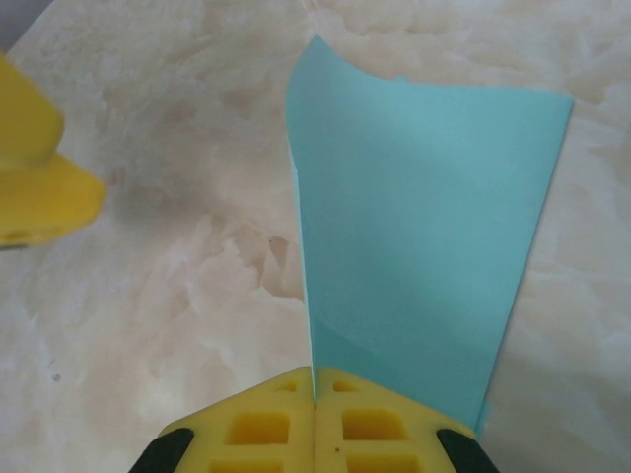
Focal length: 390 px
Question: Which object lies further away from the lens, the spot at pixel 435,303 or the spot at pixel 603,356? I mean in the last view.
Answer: The spot at pixel 435,303

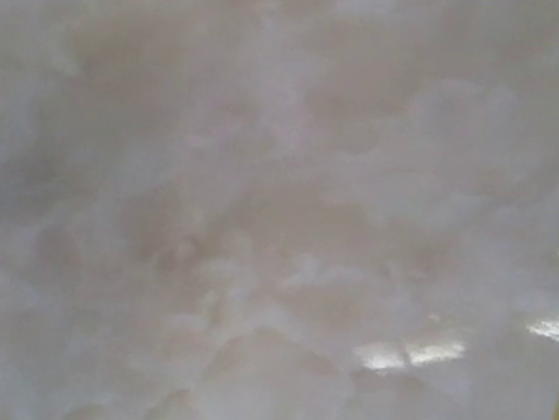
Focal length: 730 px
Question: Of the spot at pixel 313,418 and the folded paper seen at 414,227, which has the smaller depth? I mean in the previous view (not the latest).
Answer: The spot at pixel 313,418

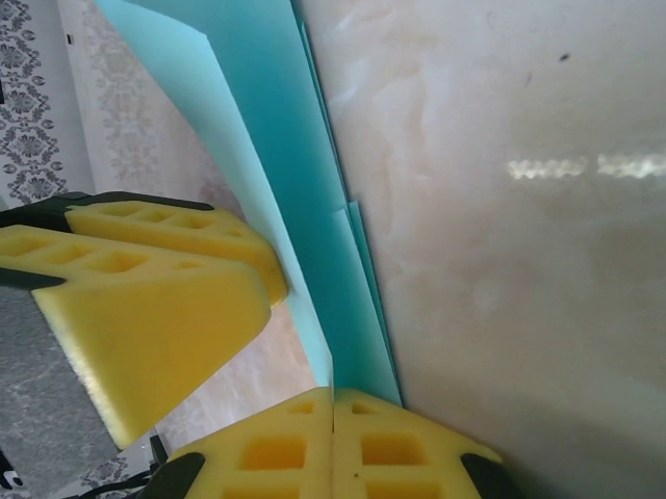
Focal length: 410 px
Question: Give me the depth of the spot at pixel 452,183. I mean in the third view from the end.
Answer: 0.129 metres

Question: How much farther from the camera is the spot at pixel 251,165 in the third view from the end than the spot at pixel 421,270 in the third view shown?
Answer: 0.103 metres

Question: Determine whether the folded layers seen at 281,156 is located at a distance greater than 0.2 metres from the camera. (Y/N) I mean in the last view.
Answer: N

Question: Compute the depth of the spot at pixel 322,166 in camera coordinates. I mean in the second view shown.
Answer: 0.198 metres

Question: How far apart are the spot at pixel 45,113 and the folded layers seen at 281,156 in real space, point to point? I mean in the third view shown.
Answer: 0.610 metres

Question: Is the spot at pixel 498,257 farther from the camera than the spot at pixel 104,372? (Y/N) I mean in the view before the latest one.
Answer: N

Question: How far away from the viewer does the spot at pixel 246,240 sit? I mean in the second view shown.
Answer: 0.208 metres

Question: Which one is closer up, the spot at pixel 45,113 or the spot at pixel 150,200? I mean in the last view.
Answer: The spot at pixel 150,200

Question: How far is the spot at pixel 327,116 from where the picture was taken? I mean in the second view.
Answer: 0.199 metres

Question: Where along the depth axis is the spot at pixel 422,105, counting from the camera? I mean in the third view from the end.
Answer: 0.148 metres

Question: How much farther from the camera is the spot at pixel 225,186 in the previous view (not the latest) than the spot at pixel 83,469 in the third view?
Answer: 0.148 metres

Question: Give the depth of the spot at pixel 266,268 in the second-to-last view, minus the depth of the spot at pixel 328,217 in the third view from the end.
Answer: 0.059 metres

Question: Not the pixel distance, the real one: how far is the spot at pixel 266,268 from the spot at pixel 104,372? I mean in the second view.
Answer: 0.065 metres

